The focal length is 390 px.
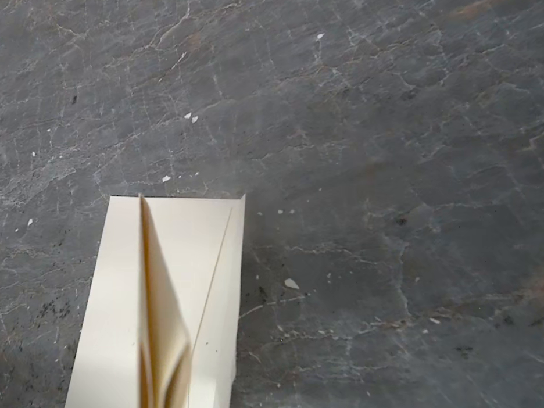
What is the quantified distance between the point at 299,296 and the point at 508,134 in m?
0.145

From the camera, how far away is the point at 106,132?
0.333 metres

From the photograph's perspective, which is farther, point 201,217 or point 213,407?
point 201,217

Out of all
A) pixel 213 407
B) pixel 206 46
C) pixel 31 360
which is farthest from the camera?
pixel 206 46

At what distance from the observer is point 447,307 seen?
248mm

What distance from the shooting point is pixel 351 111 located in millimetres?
301

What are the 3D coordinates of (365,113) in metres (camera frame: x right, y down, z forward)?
(0.056, -0.055, 0.298)

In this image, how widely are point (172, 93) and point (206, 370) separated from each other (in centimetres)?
21.4

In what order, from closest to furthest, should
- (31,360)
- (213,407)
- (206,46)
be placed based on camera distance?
(213,407) → (31,360) → (206,46)

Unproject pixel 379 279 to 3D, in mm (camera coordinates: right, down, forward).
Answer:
(58, 43, 257)

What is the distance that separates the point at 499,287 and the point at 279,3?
244mm

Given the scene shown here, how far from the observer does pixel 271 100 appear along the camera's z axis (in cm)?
31.5

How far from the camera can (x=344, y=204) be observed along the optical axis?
277 mm

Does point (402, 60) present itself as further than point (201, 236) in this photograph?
Yes

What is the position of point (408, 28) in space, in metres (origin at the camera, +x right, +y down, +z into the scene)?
(0.084, -0.110, 0.316)

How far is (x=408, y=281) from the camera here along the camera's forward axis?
25.5 centimetres

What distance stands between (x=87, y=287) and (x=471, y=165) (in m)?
0.264

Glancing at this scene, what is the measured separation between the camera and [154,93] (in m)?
0.337

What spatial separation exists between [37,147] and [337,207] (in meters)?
0.279

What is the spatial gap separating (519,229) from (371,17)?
0.538ft

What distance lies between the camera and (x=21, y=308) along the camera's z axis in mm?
283

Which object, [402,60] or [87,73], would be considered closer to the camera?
[402,60]

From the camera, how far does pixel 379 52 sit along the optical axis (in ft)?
1.028
